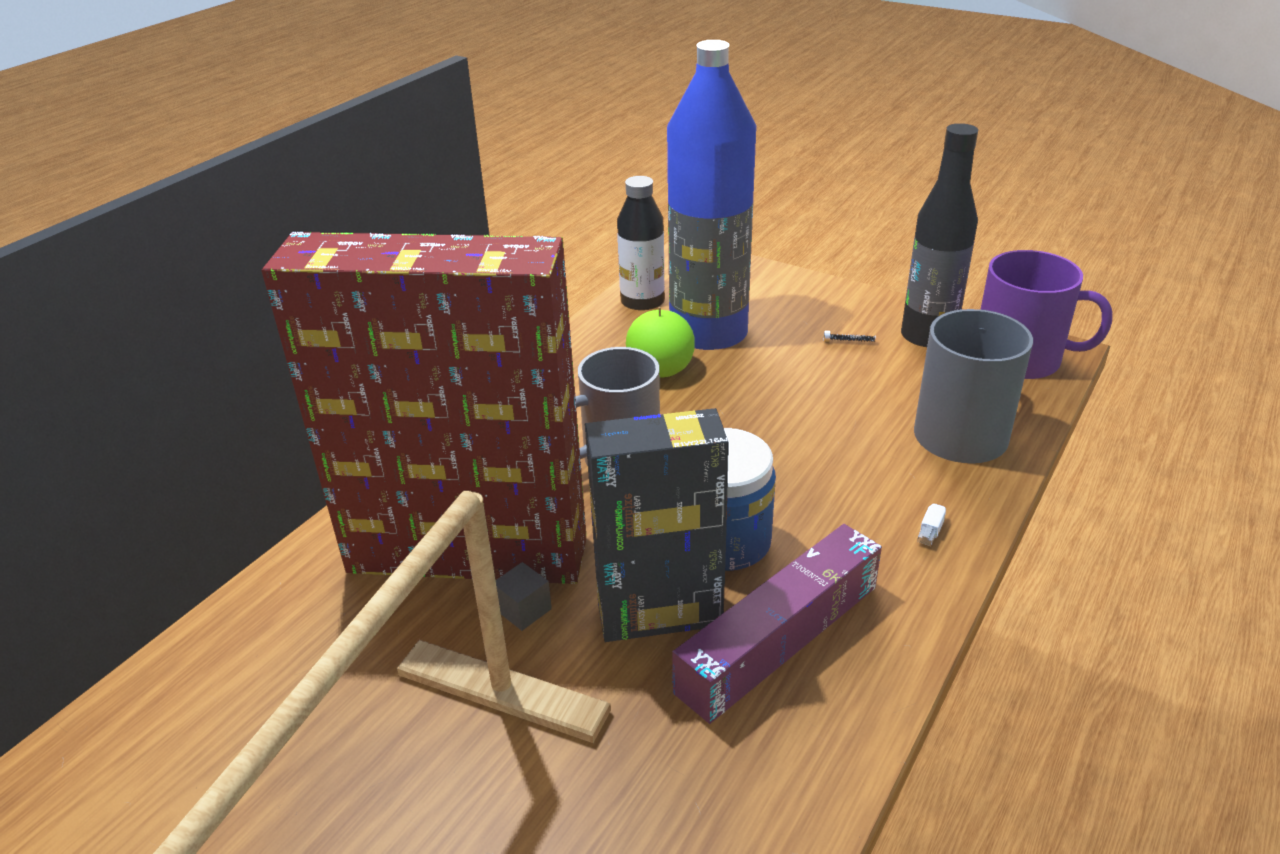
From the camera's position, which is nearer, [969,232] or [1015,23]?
[969,232]

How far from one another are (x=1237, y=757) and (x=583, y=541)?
1299 mm

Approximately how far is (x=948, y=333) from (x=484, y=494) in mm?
464

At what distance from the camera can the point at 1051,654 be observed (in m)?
1.78

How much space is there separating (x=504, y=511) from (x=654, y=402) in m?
0.19

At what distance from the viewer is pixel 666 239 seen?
121.59 inches

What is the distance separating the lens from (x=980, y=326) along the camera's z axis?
95.6cm

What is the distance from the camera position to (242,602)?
2.726 ft

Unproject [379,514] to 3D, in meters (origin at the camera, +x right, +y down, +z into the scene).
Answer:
(-0.206, 0.069, 0.810)

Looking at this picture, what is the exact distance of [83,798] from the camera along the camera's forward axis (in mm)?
689

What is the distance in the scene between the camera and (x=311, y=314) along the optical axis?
702mm

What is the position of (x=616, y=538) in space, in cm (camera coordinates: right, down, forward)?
(-1.7, 7.9, 72.4)

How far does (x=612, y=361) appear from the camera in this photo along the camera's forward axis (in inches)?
37.29

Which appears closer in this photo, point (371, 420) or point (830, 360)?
point (371, 420)

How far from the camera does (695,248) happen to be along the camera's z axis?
3.431 ft

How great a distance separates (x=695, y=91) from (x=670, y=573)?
482 mm
